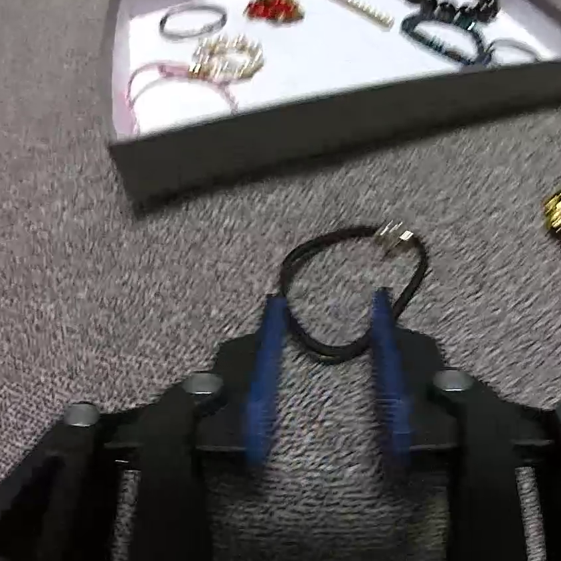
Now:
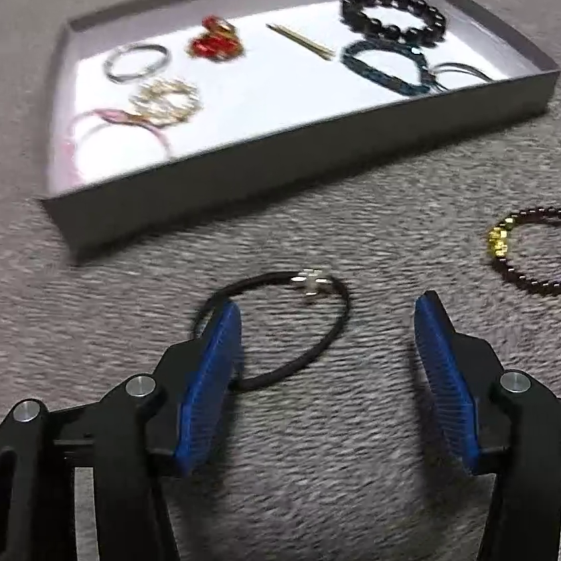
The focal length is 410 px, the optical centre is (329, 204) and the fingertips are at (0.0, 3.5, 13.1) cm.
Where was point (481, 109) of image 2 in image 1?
[537, 85]
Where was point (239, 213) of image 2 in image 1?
[309, 169]
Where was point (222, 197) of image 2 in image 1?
[290, 153]
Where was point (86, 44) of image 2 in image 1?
[138, 2]
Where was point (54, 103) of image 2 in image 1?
[112, 54]
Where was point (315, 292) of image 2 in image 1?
[394, 246]
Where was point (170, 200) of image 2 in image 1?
[238, 153]
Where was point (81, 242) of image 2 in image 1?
[142, 192]
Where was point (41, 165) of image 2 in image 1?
[99, 114]
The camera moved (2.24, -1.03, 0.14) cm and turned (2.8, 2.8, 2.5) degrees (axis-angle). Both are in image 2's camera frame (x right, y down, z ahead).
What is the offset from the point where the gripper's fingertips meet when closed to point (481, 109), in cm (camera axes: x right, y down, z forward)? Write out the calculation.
In image 1: (537, 85)
Lens distortion: too large to triangulate
Estimated depth ≈ 20.6 cm
Right of the camera ≈ 8.2 cm
Down from the camera ≈ -5.1 cm
Offset = (right, down, depth) - fingertips = (8.2, -5.1, 20.6) - (0.0, 3.5, 13.1) = (8.2, -8.6, 7.5) cm
Between the fingers? no
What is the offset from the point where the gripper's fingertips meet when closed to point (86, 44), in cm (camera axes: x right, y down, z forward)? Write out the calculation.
In image 1: (138, 2)
Lens distortion: too large to triangulate
Estimated depth ≈ 24.6 cm
Right of the camera ≈ -17.9 cm
Down from the camera ≈ -11.8 cm
Offset = (right, down, depth) - fingertips = (-17.9, -11.8, 24.6) - (0.0, 3.5, 13.1) = (-17.9, -15.3, 11.5) cm
Between the fingers? no
